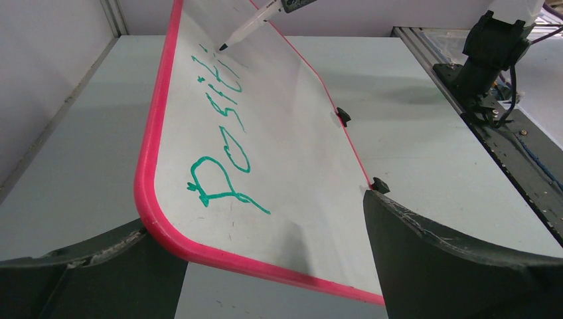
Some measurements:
1. Give the straight-line distance between the white marker and the tool tip. (in cm)
13.8 cm
2. Give the straight-line distance between the whiteboard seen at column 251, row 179 and the tool tip. (in cm)
2.0 cm
